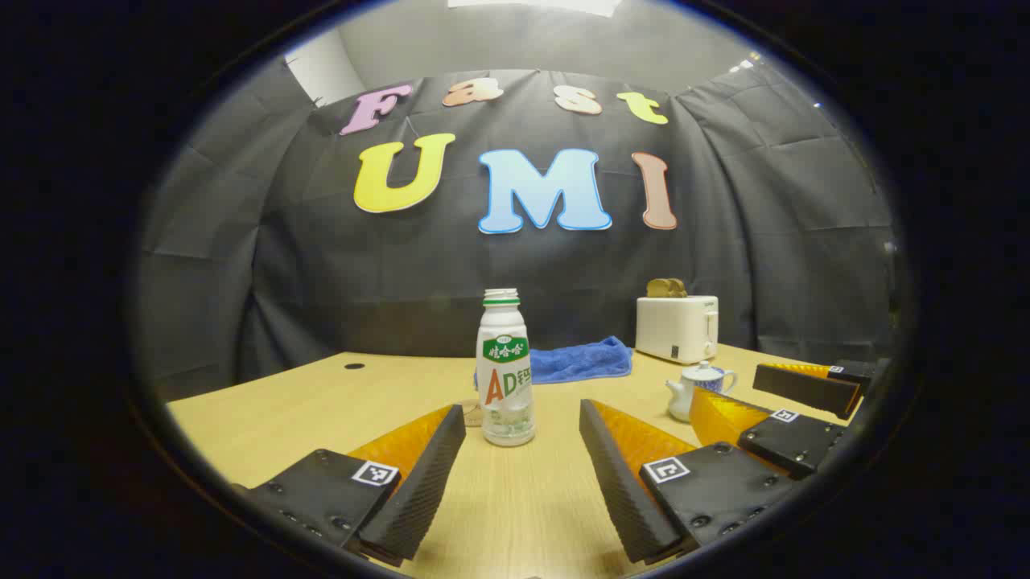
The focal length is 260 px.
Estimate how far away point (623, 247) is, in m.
0.709
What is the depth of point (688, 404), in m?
0.261
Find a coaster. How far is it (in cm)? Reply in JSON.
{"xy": [473, 412], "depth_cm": 35.9}
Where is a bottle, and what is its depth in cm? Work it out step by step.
Pixel: (504, 371)
Edges: (474, 370), (531, 365)
Span in pixels = √((531 − 474)² + (370 − 365)²) = 57 px
True span ≈ 5.9 cm
Depth = focal length × true span / span in pixels = 260 × 5.9 / 57 = 26.9 cm
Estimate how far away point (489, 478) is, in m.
0.198
